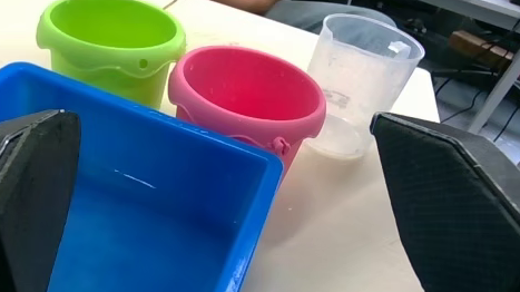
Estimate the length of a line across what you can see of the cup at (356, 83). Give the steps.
Real span ≈ 14.6 cm
Endpoints: (331, 158), (379, 21)
Span in the image = √((379 - 331)² + (158 - 21)²) = 145 px
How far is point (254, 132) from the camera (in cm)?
28.8
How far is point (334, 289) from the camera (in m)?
0.297
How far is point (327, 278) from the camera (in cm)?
30.3
